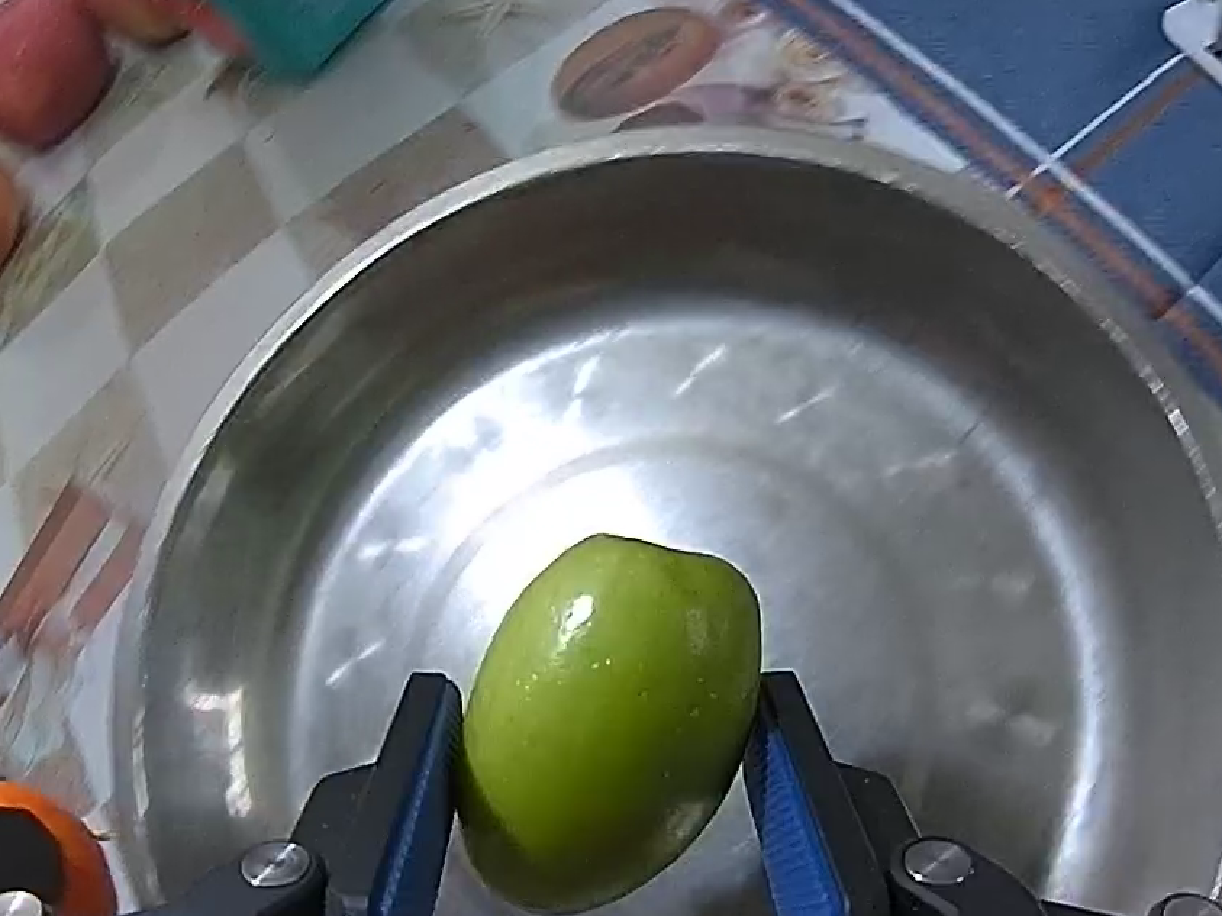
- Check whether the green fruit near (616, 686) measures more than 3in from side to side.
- No.
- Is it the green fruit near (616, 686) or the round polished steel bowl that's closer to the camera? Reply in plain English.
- Going with the green fruit.
